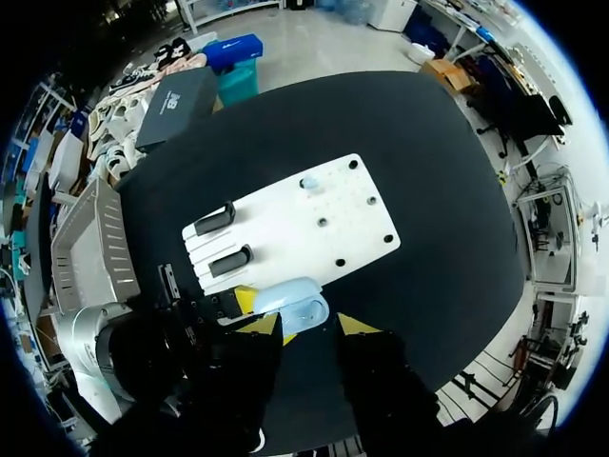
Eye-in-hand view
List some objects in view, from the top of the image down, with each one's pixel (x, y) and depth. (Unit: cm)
teal bin: [239, 84]; 79.6 cm
cardboard box: [183, 98]; 41.7 cm
white rectangular board: [325, 223]; 27.5 cm

